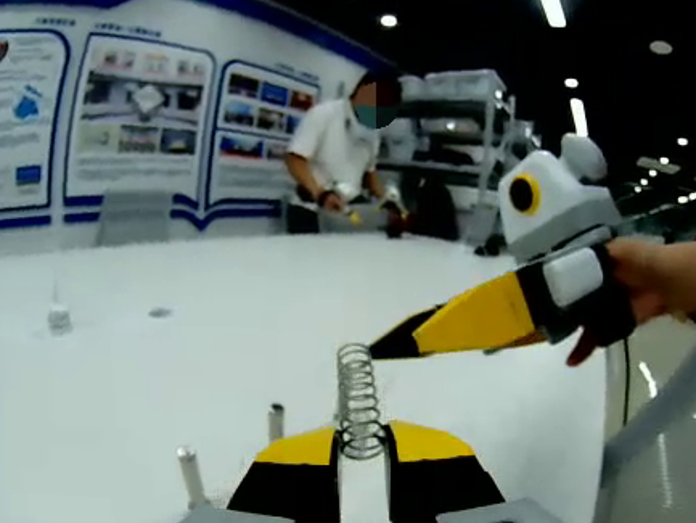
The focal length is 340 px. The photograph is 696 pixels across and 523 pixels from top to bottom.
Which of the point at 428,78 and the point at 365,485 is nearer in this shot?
the point at 365,485

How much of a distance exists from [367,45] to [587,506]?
3.76 m

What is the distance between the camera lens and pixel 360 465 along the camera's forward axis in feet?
0.81

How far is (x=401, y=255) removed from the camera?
4.117 feet

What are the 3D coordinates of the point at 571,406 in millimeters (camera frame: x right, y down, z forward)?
(278, 180, 331)

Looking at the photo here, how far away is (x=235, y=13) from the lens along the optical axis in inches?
76.53

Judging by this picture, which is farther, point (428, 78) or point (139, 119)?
point (428, 78)

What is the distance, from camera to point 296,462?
0.08 metres

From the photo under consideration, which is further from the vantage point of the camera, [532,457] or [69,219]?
[69,219]

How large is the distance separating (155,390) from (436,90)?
275.7cm

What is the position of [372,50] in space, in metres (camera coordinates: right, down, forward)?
(0.245, -2.225, 3.106)

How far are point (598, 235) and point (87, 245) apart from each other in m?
2.31

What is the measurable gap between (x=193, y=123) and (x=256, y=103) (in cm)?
54.2

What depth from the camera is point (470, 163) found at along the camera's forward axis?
2.38 meters

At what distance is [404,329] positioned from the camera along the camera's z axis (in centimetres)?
18.9

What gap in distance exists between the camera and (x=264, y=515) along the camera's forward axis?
0.06 meters

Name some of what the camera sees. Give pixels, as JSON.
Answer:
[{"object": "spring", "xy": [357, 388]}]

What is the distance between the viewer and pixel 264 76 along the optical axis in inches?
91.12
